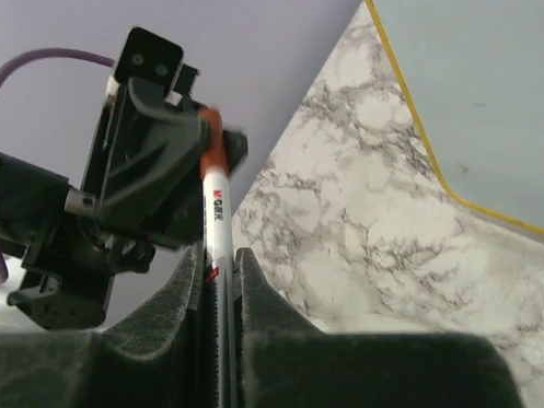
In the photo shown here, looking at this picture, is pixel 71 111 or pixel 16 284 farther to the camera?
pixel 71 111

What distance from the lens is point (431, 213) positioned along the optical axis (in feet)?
1.38

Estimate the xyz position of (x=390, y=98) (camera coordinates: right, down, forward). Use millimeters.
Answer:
(149, -133, 552)

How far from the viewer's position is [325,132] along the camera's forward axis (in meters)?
0.63

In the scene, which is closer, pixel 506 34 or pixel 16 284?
pixel 506 34

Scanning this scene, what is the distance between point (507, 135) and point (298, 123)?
1.475 ft

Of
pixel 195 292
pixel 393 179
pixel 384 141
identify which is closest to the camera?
pixel 195 292

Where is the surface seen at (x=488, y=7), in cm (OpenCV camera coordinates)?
(11.3, -10.3, 23.0)

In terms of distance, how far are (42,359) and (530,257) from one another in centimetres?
37.0

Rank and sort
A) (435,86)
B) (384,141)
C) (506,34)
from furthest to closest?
(384,141)
(435,86)
(506,34)

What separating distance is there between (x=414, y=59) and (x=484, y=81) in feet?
0.18

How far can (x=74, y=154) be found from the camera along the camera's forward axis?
25.47 inches

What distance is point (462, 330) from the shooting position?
13.67 inches

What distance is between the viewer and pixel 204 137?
17.4 cm

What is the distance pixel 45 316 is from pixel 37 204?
0.360 feet

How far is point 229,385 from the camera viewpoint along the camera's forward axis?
3.78 inches

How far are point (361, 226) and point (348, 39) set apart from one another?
14.48 inches

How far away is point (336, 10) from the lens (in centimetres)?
76.2

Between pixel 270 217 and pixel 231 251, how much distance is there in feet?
1.65

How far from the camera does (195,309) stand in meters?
0.09

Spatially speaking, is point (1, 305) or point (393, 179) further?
point (393, 179)

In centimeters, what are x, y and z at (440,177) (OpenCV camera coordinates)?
(14.6, -2.3, 38.1)

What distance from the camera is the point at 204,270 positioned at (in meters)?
0.12
